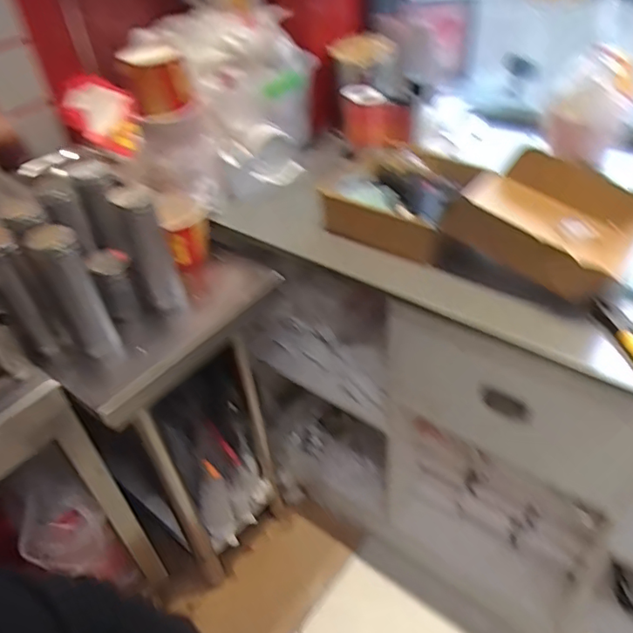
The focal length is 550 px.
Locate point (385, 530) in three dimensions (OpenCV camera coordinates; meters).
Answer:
(0.167, 0.517, 1.336)

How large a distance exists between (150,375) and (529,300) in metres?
0.57

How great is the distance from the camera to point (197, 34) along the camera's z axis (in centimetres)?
112.8

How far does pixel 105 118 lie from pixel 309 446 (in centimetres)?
94.9

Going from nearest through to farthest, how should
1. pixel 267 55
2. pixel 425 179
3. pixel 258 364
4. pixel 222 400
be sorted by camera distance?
pixel 425 179 → pixel 267 55 → pixel 222 400 → pixel 258 364

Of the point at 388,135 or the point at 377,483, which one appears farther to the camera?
the point at 377,483

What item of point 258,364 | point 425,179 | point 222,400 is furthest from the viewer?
point 258,364

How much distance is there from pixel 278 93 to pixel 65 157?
431 millimetres

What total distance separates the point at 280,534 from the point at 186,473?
15.64 inches

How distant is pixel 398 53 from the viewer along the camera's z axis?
111.8 centimetres

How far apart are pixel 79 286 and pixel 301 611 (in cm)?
94.3

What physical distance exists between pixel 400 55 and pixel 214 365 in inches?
28.94

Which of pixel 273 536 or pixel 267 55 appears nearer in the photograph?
pixel 267 55

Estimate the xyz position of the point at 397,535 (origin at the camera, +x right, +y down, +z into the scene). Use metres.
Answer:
(0.195, 0.529, 1.335)

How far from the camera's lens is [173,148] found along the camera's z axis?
1.05m

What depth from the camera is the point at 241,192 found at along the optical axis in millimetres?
1071

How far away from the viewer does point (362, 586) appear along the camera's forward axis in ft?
4.39

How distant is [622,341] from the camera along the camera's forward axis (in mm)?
687

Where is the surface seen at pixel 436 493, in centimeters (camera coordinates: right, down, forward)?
(27.9, 41.1, 128.7)

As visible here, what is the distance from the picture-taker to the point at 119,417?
2.627 feet

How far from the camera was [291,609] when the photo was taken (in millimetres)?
1311

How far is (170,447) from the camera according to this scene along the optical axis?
114.5cm

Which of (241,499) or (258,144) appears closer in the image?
(258,144)
